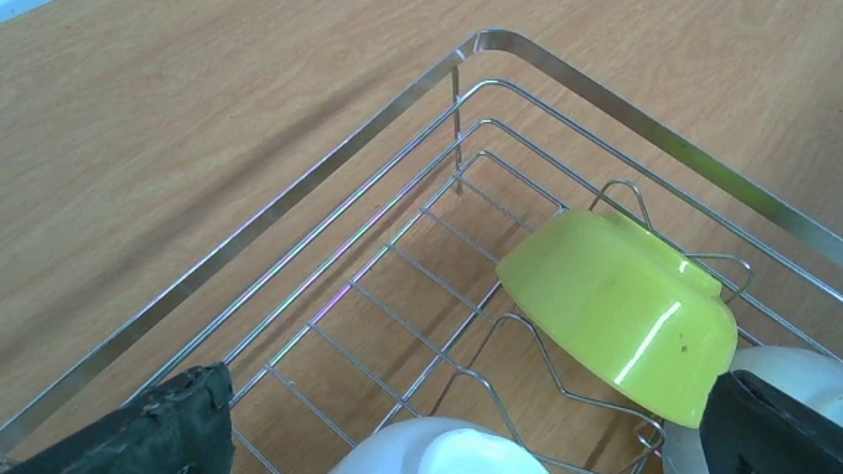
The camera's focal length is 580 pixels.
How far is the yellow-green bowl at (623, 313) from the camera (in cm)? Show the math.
Actual span ≈ 5.3 cm
Edge pixels: (583, 365), (660, 257)
Span in the image = sqrt((660 - 583)^2 + (365 - 257)^2) = 133 px
Distance = focal length * actual span / span in the image = 580 * 5.3 / 133 = 23.1 cm
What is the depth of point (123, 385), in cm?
29.2
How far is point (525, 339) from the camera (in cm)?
33.0
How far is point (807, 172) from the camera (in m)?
0.418
